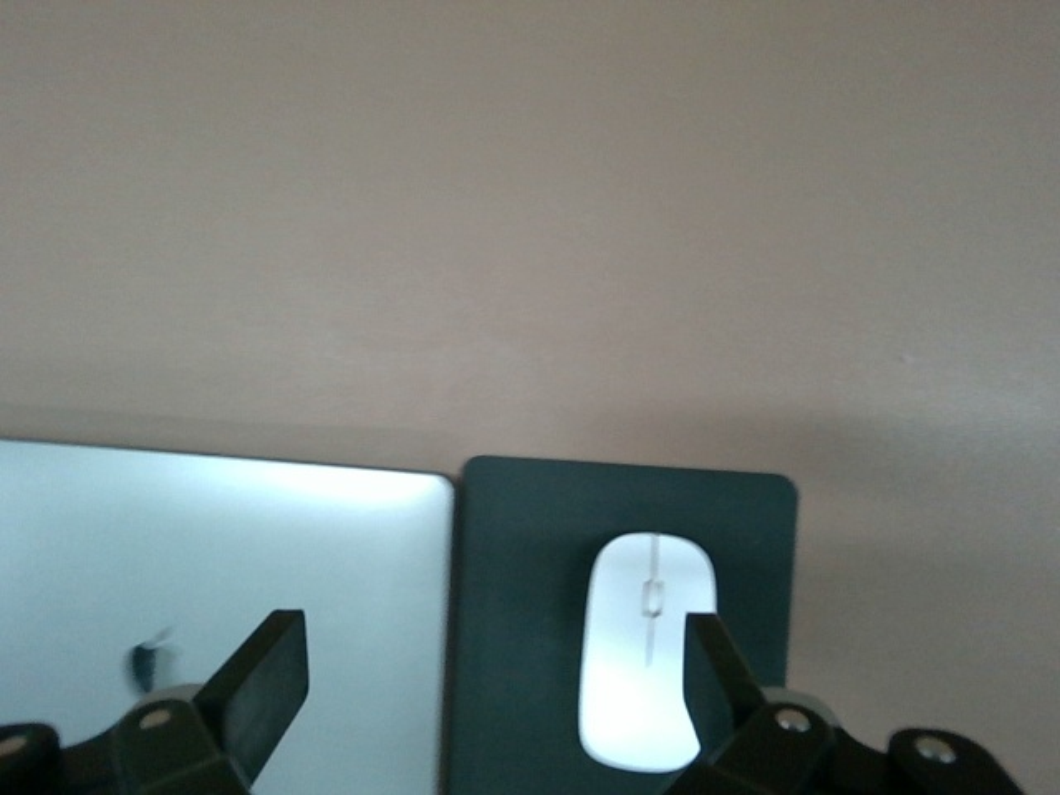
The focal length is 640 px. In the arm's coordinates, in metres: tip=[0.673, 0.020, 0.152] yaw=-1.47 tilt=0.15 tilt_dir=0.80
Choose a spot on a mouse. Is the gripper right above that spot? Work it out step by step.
Mouse: pixel (653, 578)
Spot straight below the gripper: (546, 539)
Error right in the picture ≈ 0.051 m
Error up in the picture ≈ -0.015 m
Picture right, in the arm's axes = (cos(yaw), sin(yaw)) = (cos(-1.47), sin(-1.47)) = (0.101, -0.995)
Picture up, in the arm's axes = (-sin(yaw), cos(yaw)) = (0.995, 0.101)
Move = error right × picture right + error up × picture up = 0.051 × (0.101, -0.995) + (-0.015) × (0.995, 0.101) = (-0.010, -0.052) m
New position = tip + move = (0.673, 0.020) + (-0.010, -0.052) = (0.663, -0.032) m
Distance to move = √((-0.010)² + (-0.052)²) = 0.053 m
Lined up (within 0.02 m)? 0.053 ≥ 0.02, so no
